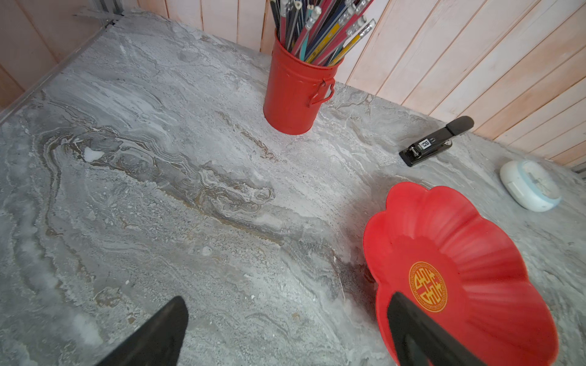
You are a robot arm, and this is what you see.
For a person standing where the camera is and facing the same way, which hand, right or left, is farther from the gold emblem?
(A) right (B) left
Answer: B
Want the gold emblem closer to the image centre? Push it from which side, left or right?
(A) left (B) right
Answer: B
